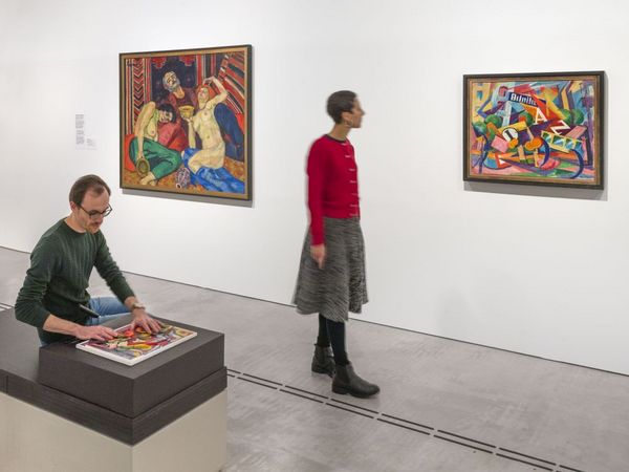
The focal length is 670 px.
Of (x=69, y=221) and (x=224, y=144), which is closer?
(x=69, y=221)

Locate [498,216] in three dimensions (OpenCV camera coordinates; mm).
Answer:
(1196, -126, 4371)

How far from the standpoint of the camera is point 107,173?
6.51m

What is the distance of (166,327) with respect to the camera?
110 inches

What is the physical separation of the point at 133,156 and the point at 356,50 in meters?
2.48

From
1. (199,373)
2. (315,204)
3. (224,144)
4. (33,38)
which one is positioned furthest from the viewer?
(33,38)

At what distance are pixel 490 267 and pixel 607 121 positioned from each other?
3.81 feet

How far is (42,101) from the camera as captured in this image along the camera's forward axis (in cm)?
698

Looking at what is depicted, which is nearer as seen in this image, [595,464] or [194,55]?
[595,464]

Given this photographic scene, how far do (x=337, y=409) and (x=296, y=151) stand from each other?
236 centimetres

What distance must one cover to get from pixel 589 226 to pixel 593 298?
0.44 m

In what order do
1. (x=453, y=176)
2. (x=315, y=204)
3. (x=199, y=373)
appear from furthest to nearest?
(x=453, y=176)
(x=315, y=204)
(x=199, y=373)

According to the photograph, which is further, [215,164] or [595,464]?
[215,164]

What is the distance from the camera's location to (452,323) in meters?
4.63

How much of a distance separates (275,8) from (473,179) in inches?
82.3

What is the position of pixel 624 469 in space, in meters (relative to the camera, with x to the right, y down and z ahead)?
(1.35, 1.02, 2.93)

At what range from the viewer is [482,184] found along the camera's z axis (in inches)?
174

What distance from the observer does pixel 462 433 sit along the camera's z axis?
3.25 m

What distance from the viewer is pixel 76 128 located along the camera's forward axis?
22.0 ft

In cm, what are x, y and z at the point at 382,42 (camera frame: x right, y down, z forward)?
(47, -135, 470)

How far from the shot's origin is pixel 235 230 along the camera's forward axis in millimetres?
5672

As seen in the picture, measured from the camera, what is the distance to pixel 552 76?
4.02 m

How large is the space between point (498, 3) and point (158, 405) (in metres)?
3.22
